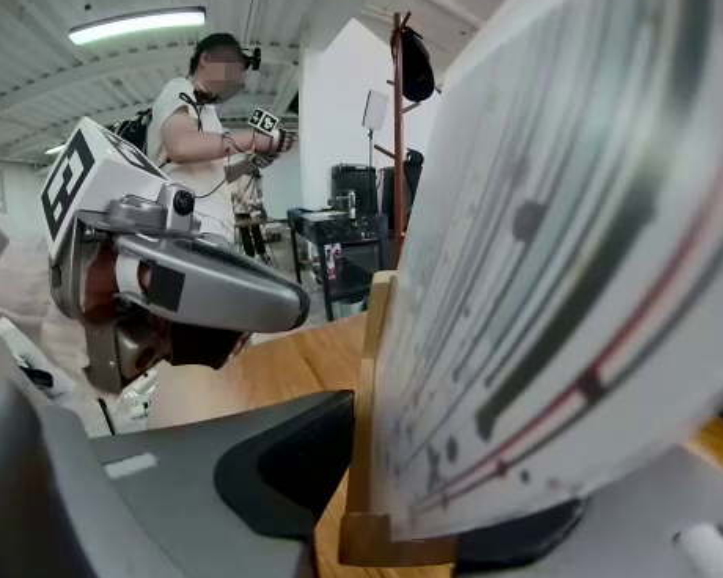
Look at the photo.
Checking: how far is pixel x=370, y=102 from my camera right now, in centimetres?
201.0 cm
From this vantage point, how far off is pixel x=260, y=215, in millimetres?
2937 mm
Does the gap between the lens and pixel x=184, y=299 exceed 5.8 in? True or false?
false
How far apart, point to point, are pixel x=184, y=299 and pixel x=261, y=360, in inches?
13.3 in
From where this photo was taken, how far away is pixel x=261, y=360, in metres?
0.403 m
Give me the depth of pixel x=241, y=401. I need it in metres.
0.320 m
